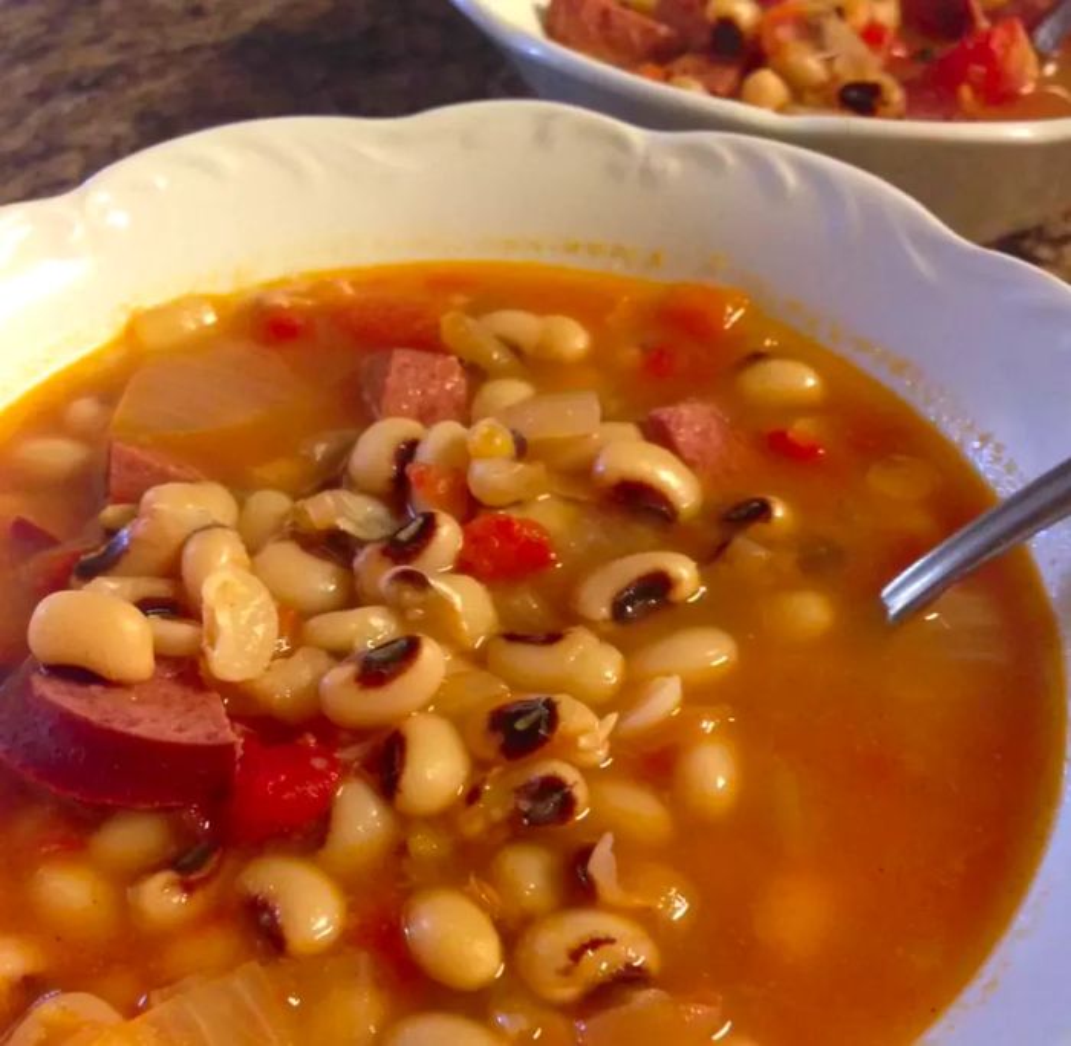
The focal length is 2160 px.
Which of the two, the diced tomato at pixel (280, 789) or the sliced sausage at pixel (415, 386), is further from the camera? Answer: the sliced sausage
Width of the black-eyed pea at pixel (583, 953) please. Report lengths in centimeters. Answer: 0.7 cm
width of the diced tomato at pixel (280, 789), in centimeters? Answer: 1.0 cm
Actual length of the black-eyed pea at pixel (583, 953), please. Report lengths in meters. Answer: 0.012 m
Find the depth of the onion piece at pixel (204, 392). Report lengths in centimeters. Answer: 23.5 cm
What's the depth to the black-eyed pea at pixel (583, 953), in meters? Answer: 0.184 m
